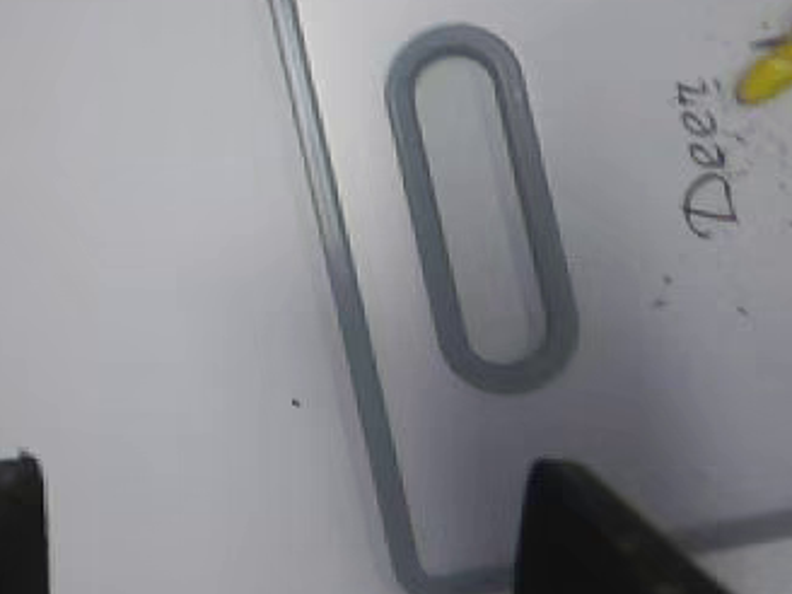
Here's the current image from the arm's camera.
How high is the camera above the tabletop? 33.6 centimeters.
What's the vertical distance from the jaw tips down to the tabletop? 21.8 centimeters.
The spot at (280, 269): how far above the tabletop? 0.0 centimeters.
